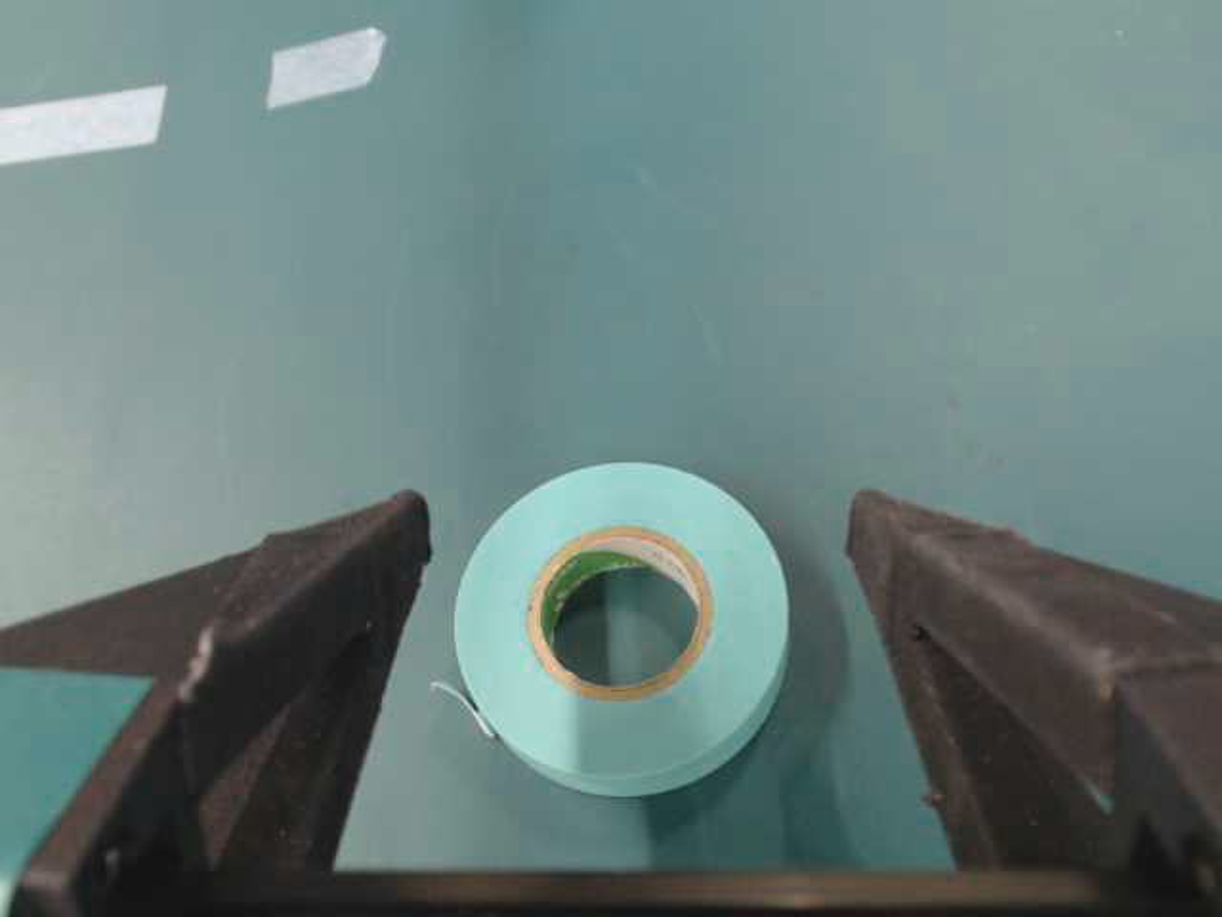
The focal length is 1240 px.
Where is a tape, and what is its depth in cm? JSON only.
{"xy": [646, 736], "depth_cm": 18.6}
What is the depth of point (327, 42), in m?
0.288
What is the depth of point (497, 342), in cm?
24.0
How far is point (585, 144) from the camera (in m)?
0.262
